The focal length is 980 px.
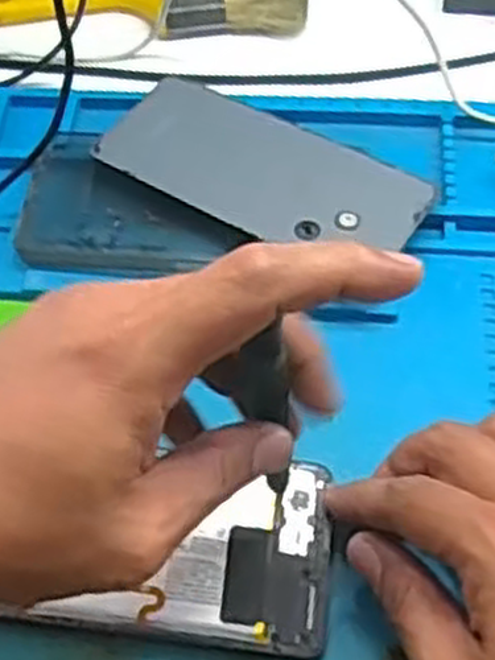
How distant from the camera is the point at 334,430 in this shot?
0.426m

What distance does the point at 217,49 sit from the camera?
55.7 centimetres

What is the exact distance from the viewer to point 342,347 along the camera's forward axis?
0.448 metres

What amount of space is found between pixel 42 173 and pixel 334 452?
0.675ft

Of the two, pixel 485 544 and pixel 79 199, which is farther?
pixel 79 199

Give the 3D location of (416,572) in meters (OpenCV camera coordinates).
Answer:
(0.057, 0.082, 0.352)

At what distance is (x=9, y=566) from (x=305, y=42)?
1.255ft

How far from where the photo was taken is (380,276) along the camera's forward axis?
28.7cm

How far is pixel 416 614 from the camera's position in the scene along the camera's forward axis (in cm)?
34.0

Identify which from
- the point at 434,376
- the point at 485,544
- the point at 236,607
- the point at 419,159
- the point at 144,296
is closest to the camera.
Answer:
the point at 144,296

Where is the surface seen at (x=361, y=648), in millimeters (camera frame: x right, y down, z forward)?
(41, 116, 380)

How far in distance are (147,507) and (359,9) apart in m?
0.383

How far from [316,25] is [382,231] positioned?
17.4 centimetres

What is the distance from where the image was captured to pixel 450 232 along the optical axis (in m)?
0.479

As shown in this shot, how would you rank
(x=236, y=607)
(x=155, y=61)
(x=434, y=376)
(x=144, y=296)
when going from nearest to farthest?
(x=144, y=296) → (x=236, y=607) → (x=434, y=376) → (x=155, y=61)

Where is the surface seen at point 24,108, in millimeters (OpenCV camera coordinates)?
(-124, -122, 529)

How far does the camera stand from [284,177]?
472mm

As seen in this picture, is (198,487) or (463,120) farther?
(463,120)

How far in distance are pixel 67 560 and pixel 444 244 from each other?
0.266 metres

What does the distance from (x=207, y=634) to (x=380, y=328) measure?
156 mm

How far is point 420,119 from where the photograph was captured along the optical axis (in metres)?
0.511

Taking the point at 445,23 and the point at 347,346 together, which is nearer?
the point at 347,346

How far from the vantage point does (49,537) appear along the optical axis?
0.892 ft
